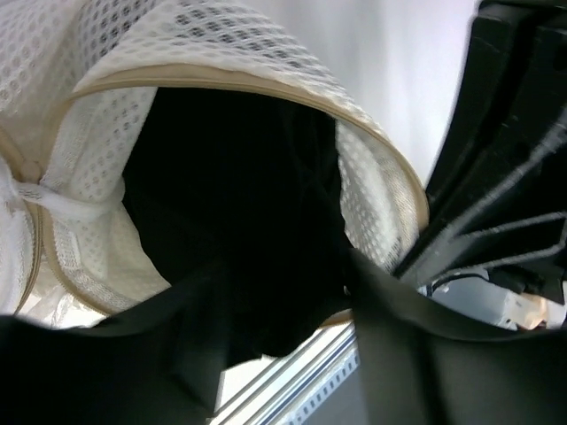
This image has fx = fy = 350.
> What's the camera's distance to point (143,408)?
0.06 m.
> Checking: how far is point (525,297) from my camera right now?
0.83 m.
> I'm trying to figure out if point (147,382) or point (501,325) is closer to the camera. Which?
Point (147,382).
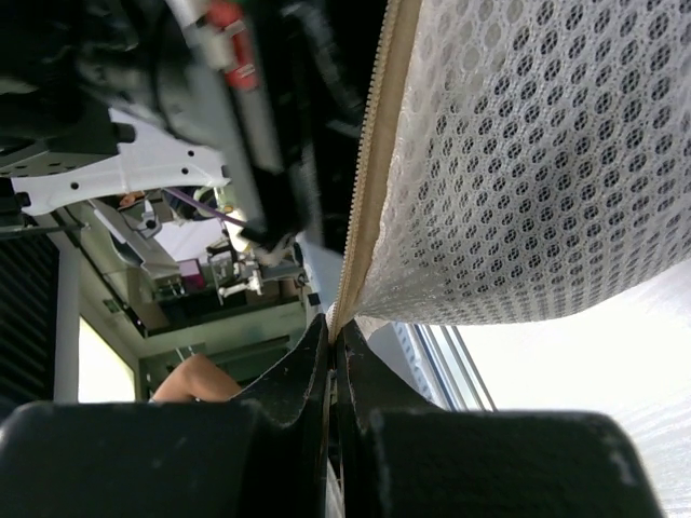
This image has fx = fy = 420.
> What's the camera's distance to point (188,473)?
0.03 m.
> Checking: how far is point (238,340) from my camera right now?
5.38 m.
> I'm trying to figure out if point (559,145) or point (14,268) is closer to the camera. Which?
Point (559,145).
